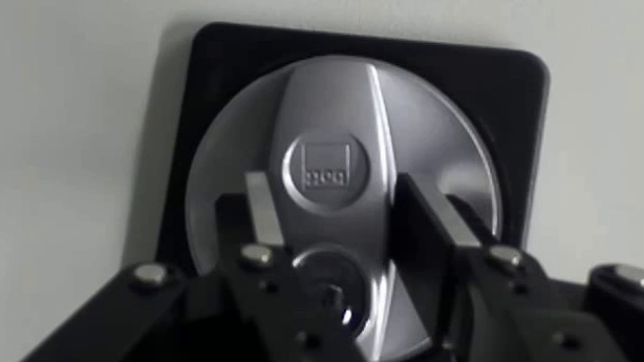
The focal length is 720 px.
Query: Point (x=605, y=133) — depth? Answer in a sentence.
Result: From the viewpoint of this photo, point (x=605, y=133) is 181 millimeters away.
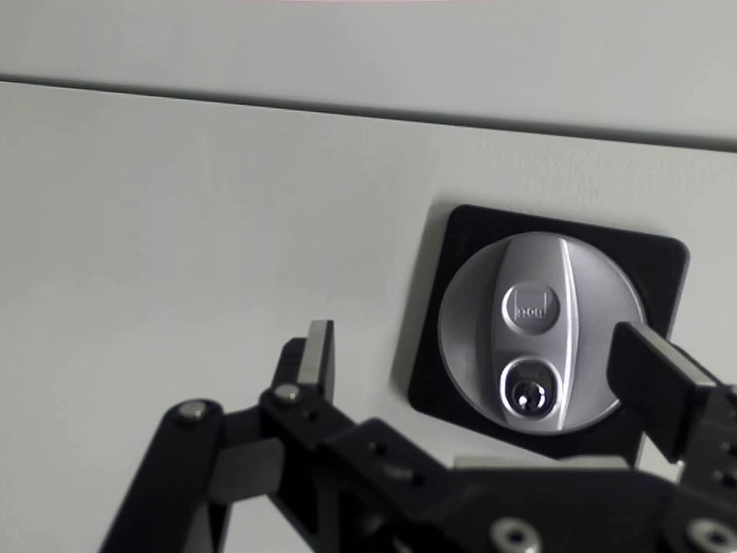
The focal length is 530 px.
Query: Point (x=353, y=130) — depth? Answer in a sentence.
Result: From the viewpoint of this photo, point (x=353, y=130) is 249 millimeters away.
